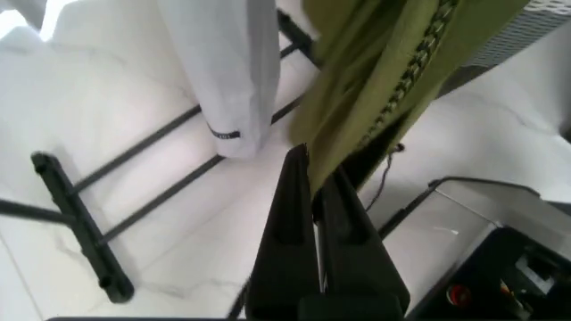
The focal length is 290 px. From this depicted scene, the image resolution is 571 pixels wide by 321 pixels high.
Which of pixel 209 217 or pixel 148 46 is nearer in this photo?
pixel 209 217

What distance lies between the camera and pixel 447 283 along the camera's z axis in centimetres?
39.9

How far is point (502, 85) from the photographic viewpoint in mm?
795

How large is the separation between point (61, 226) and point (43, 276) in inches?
4.20

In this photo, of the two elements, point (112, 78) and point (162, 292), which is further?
point (112, 78)

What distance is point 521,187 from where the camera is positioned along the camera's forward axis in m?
0.465

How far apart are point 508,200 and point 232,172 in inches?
21.59

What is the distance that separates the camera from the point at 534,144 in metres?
0.733

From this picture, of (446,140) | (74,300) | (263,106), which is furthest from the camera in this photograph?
(446,140)

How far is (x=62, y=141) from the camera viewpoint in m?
0.723

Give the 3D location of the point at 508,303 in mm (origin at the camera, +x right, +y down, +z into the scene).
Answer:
(318, 197, 405)

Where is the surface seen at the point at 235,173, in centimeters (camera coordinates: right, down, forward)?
(-11.7, 2.5, 71.9)

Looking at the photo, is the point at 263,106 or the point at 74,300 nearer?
the point at 263,106

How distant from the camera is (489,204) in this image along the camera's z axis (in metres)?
0.435

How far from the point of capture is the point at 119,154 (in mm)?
715

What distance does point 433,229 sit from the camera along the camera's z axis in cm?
42.2

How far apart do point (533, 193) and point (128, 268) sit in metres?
0.786

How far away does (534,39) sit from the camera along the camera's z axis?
1.822 feet

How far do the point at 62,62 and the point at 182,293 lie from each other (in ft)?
2.317

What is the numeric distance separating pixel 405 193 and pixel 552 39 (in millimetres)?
717

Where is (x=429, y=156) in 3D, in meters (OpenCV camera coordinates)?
(0.371, -0.018, 0.731)

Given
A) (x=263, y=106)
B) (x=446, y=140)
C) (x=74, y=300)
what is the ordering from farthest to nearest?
(x=446, y=140)
(x=74, y=300)
(x=263, y=106)

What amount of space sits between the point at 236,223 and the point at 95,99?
50.3cm
